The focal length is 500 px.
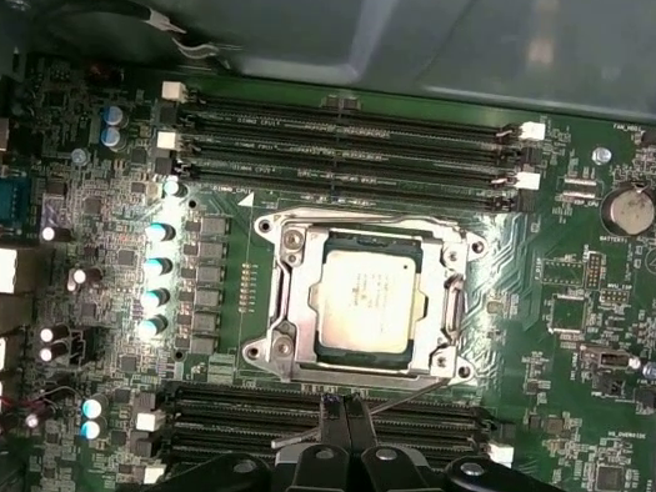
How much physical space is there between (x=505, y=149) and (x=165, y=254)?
15.6 centimetres

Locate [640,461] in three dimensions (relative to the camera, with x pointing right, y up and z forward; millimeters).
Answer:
(147, -101, 231)

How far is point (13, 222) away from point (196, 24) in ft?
0.383

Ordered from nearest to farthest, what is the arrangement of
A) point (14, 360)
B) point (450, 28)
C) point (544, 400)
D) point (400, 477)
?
point (400, 477)
point (450, 28)
point (14, 360)
point (544, 400)

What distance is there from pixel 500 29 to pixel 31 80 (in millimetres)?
192

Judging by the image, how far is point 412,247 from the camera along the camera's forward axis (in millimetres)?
219

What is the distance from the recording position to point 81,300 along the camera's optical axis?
21.5 cm

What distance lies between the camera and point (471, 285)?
225 mm

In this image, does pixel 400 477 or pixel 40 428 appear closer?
pixel 400 477

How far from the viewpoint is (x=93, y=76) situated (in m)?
0.213

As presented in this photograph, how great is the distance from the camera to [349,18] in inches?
6.43

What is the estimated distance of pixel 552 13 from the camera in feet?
0.458

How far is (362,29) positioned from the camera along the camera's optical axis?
0.168 meters

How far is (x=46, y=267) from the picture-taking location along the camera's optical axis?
0.213 m

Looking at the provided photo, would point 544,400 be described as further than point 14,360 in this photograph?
Yes

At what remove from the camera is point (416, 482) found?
0.330 ft

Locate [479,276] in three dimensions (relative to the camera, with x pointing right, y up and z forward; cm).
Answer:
(6.8, -1.4, 22.5)

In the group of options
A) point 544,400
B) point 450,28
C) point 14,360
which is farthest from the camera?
point 544,400

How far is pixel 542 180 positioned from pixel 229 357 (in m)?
0.163

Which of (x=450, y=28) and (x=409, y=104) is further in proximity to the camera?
(x=409, y=104)

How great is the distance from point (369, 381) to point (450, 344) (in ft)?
0.130

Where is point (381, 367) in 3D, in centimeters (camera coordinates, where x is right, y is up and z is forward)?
(2.4, -5.4, 21.8)

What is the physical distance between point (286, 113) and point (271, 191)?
35mm
